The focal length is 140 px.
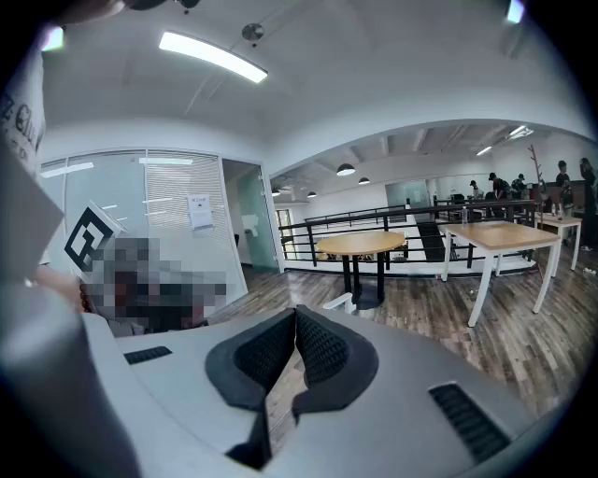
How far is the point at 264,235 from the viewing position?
3015 mm

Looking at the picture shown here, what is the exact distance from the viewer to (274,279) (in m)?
2.670

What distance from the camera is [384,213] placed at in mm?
1868

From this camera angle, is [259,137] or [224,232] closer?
[224,232]

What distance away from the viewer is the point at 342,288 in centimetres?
189.7

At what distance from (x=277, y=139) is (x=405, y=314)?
3.562 metres

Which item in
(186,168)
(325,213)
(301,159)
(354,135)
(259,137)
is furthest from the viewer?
(325,213)

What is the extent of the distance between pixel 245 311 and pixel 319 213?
729.8 cm

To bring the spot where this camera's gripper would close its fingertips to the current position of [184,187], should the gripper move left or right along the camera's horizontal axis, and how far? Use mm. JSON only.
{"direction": "left", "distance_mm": 1526}

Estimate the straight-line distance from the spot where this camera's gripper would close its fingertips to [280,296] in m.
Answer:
2.095

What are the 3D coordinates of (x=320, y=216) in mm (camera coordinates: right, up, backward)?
(1372, 1223, -8231)

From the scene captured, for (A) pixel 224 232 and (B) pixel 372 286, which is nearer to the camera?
(B) pixel 372 286

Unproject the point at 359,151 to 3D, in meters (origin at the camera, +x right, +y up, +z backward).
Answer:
(2.565, 3.556, -5.099)

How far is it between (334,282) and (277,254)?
1338 mm

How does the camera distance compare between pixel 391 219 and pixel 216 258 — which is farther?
pixel 391 219

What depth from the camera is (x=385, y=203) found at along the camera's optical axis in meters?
6.278

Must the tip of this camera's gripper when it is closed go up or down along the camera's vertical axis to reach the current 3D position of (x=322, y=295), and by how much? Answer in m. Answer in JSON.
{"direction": "down", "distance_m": 0.756}

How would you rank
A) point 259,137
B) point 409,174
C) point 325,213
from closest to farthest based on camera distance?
point 259,137 → point 409,174 → point 325,213

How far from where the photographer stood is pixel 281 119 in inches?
97.68

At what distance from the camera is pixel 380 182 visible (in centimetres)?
620.5

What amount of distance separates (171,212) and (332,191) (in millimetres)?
7391

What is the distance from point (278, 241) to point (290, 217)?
523.4 centimetres

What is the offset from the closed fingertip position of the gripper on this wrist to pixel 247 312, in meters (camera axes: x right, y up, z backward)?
(-0.672, -0.963, -1.595)

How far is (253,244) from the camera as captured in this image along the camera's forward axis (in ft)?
10.806

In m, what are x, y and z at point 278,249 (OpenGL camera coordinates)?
(-0.401, -0.277, -2.958)

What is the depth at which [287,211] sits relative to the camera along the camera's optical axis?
793.2 cm

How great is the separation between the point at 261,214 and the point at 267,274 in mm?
1321
